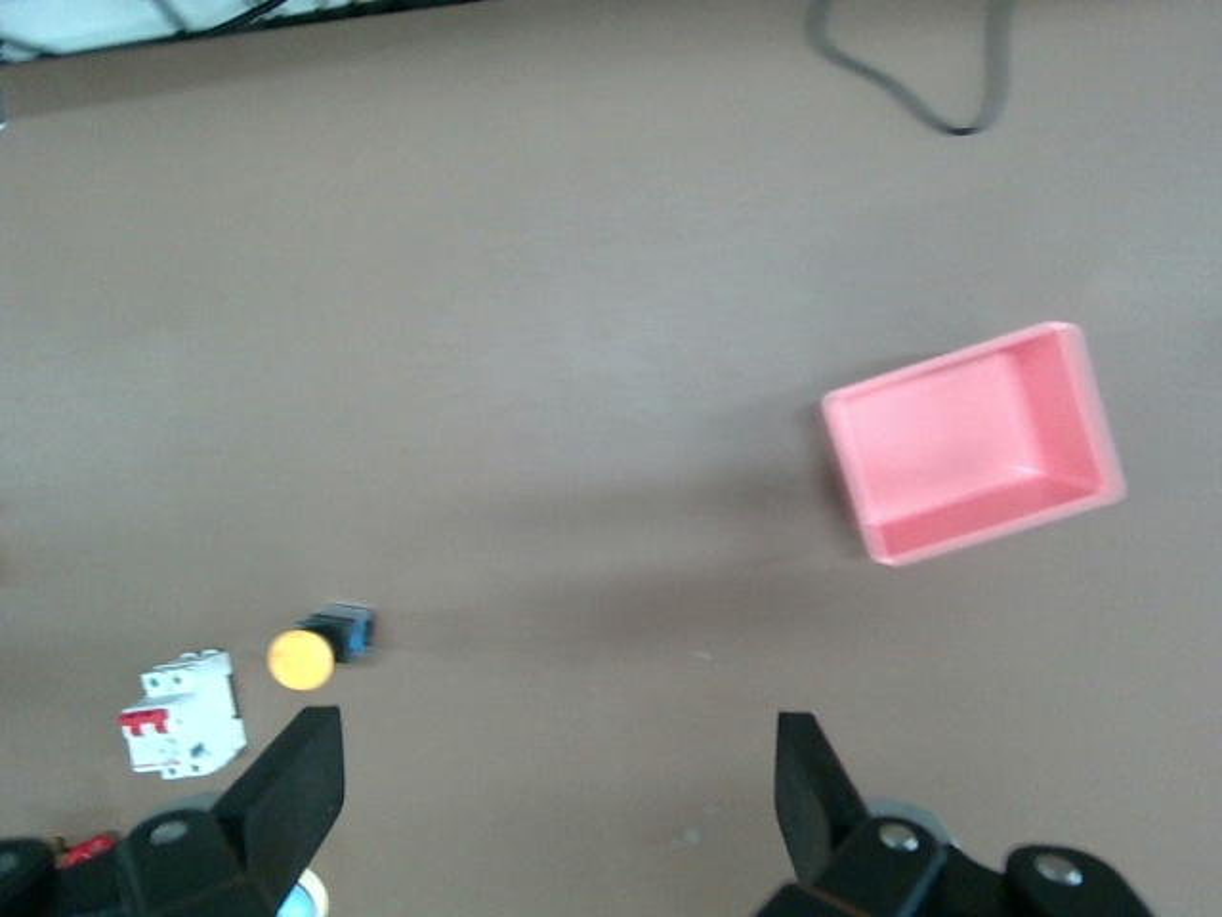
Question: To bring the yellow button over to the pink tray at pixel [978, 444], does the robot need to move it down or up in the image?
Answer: up

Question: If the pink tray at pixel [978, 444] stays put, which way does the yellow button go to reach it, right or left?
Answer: right

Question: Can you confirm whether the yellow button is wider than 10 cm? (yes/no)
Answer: no

